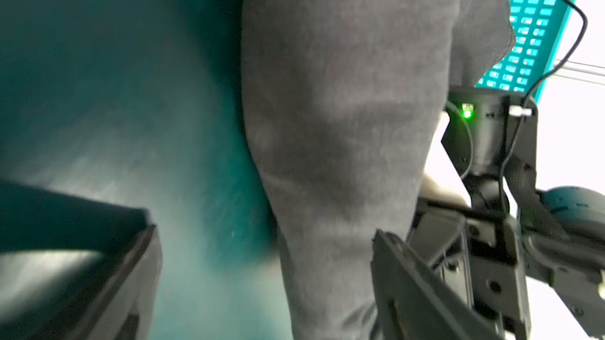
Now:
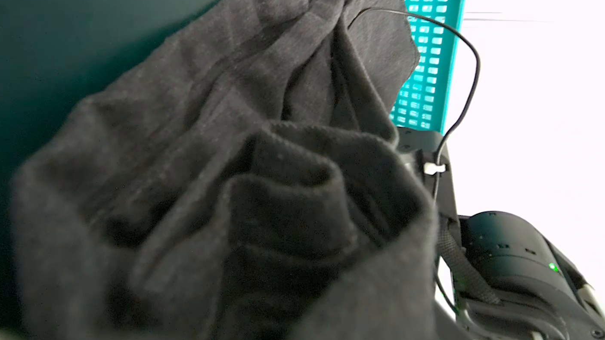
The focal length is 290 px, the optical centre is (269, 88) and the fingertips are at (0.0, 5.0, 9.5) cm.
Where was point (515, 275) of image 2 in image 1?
[590, 222]
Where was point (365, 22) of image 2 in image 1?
out of view
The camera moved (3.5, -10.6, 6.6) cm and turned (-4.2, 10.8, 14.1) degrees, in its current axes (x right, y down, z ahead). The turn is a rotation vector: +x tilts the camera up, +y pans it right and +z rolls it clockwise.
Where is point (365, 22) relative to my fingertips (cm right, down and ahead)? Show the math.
Match in image 1: out of view, so can't triangulate
Estimated depth ≈ 19.2 cm
Right of the camera ≈ 6.4 cm
Down from the camera ≈ -4.1 cm
Offset = (right, down, depth) − fingertips = (6.4, -4.1, 19.2) − (0.0, 5.0, 9.5) = (6.4, -9.1, 9.7) cm
Would closing now pinch that exact spot? no
